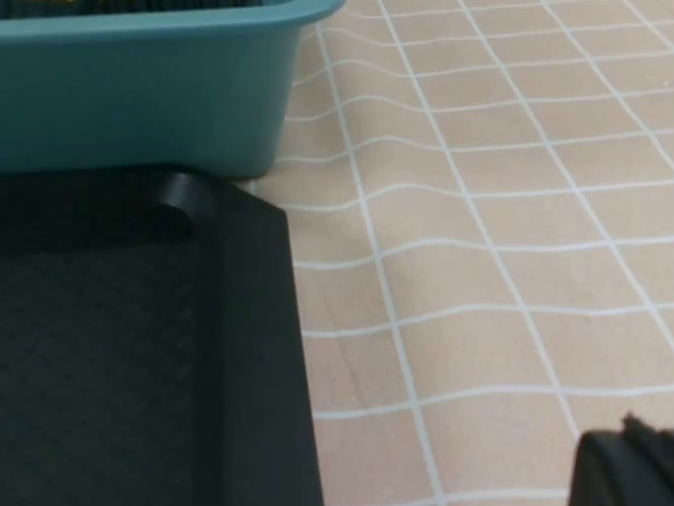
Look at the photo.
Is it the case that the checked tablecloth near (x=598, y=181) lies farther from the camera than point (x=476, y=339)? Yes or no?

Yes

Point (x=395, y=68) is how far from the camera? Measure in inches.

19.3 inches

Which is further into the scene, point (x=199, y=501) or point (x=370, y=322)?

Point (x=370, y=322)

